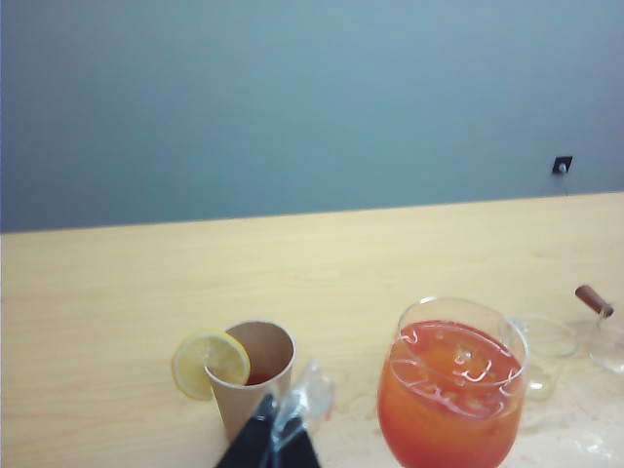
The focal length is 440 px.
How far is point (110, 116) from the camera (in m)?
1.703
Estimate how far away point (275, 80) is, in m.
1.715
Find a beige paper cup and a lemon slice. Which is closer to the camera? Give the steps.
Beige paper cup: pixel (269, 345), depth ≈ 39.5 cm
Lemon slice: pixel (213, 350), depth ≈ 35.2 cm
Depths: 35.2 < 39.5
Closer to the camera: lemon slice
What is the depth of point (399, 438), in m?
0.231
